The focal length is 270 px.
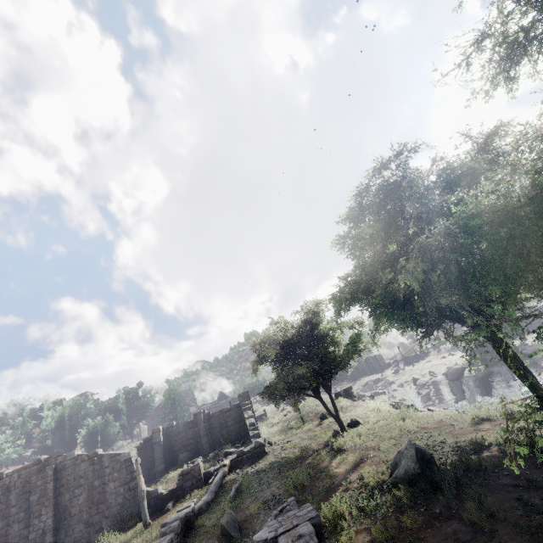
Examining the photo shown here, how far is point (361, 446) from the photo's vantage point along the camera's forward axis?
14578 mm

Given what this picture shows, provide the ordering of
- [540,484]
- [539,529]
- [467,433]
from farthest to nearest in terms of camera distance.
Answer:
[467,433], [540,484], [539,529]

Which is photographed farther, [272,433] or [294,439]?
[272,433]

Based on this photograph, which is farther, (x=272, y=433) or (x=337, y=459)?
(x=272, y=433)

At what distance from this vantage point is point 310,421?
2650cm

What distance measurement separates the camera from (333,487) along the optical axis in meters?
12.0

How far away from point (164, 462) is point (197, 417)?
4645 millimetres

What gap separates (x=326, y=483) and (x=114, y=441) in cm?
4361

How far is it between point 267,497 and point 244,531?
7.26ft

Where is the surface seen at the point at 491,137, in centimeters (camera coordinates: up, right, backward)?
(522, 855, -1054)

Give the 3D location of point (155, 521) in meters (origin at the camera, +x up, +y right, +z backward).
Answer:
(-14.88, -6.90, -16.17)

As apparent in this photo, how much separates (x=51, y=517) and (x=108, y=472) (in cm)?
355

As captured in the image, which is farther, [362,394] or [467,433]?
[362,394]

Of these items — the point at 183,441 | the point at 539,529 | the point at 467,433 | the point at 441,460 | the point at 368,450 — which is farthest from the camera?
the point at 183,441

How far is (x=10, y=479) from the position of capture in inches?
728

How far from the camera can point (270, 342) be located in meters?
18.6

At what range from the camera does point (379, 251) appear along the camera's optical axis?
9.86 metres

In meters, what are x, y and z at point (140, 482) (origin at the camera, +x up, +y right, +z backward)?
(-12.97, -8.06, -16.70)

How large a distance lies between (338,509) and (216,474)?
1311cm

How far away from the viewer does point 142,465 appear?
88.0ft

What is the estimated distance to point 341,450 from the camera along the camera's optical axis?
15.4 meters

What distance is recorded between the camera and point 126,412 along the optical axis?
56.3m

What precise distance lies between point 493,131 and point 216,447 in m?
30.0
